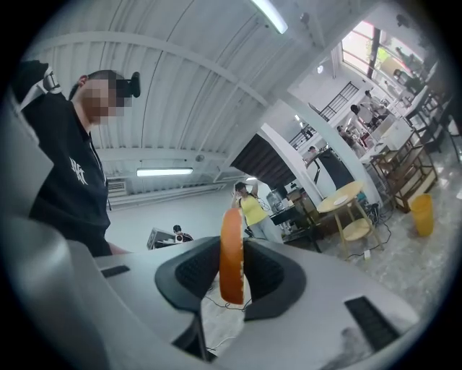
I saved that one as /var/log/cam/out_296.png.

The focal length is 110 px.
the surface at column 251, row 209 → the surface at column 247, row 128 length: 5.1ft
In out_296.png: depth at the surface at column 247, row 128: 6.6ft
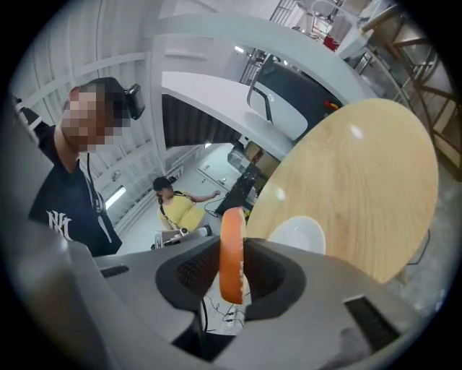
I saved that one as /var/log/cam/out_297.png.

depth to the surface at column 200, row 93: 3.6ft
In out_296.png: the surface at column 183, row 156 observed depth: 6.3ft
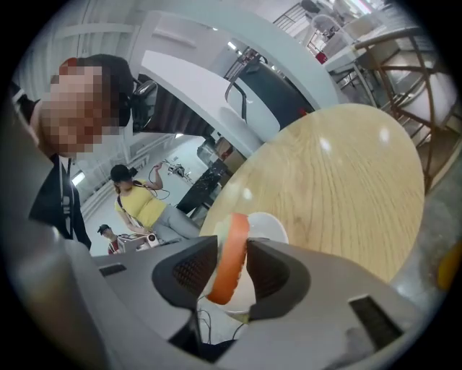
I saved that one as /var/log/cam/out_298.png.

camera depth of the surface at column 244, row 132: 3.7ft
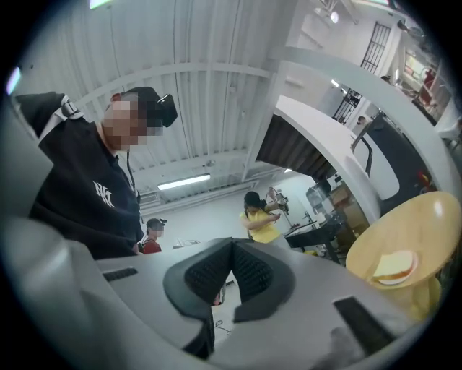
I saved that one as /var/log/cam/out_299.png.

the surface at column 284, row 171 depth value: 11.3ft
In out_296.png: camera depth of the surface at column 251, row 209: 4.6ft
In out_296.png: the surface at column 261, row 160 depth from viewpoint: 9.4ft
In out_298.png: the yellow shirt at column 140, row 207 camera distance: 2.4ft
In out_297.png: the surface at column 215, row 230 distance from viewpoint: 3.0ft
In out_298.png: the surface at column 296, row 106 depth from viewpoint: 2.5ft
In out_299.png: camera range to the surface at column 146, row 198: 7.1ft
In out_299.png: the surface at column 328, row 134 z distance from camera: 3.9ft
